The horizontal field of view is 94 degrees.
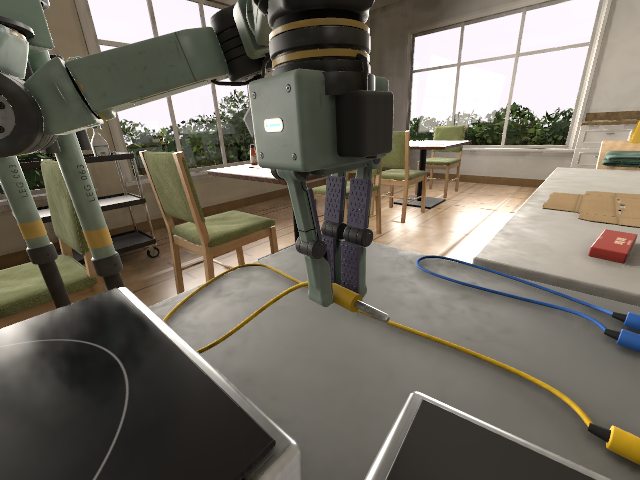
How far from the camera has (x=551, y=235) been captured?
53.4cm

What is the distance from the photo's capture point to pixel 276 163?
7.46 inches

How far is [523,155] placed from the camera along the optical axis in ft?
14.557

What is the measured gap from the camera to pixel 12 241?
251.2cm

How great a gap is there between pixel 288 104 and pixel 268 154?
0.037 meters

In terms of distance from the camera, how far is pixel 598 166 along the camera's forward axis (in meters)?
1.193

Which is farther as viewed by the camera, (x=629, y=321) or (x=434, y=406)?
(x=629, y=321)

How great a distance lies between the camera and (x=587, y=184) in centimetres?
90.2

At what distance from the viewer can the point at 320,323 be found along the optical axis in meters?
0.327

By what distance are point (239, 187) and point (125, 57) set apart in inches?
147.50

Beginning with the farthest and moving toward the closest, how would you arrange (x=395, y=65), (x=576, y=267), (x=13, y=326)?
(x=395, y=65) → (x=576, y=267) → (x=13, y=326)

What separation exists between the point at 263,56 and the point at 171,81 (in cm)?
14.0

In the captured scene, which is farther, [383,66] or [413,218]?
[383,66]

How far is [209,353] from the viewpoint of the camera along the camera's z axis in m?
0.290

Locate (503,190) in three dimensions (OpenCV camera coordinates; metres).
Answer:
(2.676, -0.722, 4.370)

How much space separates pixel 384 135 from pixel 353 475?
8.21 inches

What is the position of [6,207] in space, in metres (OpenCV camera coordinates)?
(-2.545, -0.264, 2.433)

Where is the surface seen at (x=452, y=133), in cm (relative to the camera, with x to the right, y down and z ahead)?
(186.5, -149.9, 421.8)

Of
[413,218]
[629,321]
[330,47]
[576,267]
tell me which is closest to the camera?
[330,47]

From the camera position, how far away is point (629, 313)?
0.969 ft

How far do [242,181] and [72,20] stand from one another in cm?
213.0

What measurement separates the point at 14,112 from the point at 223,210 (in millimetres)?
3654

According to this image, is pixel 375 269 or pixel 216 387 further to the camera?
pixel 375 269
